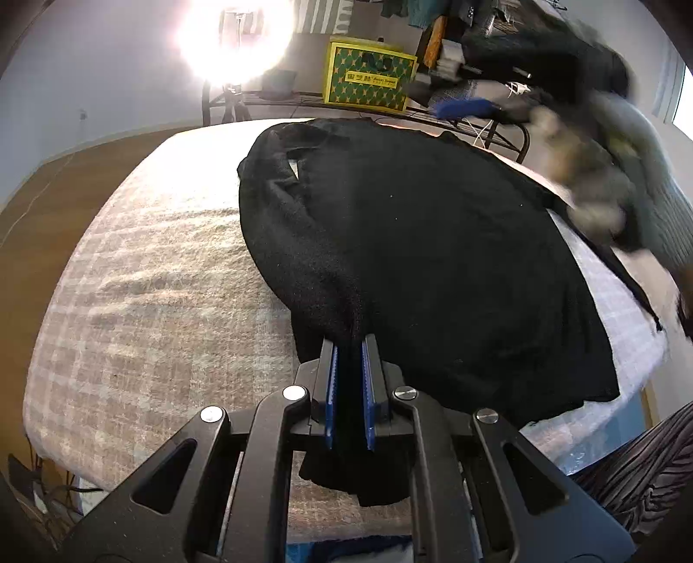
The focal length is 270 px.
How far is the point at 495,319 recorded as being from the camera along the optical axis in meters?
0.213

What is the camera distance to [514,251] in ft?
0.918

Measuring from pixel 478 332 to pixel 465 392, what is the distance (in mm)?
57

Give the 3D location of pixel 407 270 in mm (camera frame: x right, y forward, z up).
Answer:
(58, 241, 6)

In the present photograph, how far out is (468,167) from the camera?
1.375ft

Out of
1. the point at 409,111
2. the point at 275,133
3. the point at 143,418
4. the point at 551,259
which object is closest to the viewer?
the point at 143,418

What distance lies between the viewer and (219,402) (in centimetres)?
15.6

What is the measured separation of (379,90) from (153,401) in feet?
3.750

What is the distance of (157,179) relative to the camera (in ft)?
1.074

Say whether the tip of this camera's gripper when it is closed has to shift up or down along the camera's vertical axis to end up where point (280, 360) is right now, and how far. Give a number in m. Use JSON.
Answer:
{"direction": "down", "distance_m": 0.026}

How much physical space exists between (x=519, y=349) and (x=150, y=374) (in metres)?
0.315

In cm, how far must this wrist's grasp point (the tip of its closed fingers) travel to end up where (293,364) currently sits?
6.9

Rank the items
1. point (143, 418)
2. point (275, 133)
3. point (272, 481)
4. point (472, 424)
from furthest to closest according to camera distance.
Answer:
point (275, 133), point (143, 418), point (472, 424), point (272, 481)

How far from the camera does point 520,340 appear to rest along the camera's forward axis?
202 millimetres

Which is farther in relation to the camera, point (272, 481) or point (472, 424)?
point (472, 424)

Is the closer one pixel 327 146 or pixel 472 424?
pixel 472 424

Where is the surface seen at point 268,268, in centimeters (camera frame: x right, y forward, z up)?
(-5.4, 18.4, 0.6)

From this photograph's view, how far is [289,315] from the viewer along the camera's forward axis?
0.679 ft

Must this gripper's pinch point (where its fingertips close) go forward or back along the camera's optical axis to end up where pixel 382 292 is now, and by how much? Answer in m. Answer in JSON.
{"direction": "forward", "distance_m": 0.090}

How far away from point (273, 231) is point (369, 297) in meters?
0.095

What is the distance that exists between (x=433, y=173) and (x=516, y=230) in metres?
0.155

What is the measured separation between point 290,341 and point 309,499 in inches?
4.60

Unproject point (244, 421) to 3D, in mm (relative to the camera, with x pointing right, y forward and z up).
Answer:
(-31, 69, -45)

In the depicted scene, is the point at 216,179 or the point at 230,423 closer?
the point at 230,423

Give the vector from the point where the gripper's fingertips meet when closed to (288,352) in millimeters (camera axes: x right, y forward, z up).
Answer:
(-41, 56, -21)

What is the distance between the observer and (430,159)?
0.411 meters

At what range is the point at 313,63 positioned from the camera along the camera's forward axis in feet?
2.691
